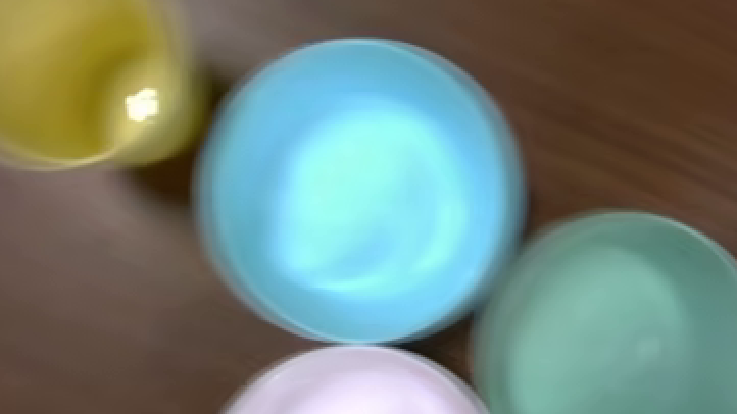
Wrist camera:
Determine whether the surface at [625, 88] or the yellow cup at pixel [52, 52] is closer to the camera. The yellow cup at pixel [52, 52] is the nearer one.
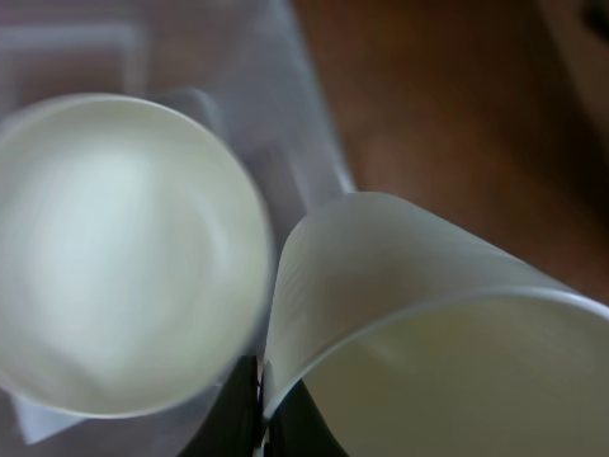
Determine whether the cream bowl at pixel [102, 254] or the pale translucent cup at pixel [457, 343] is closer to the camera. The pale translucent cup is the nearer one.
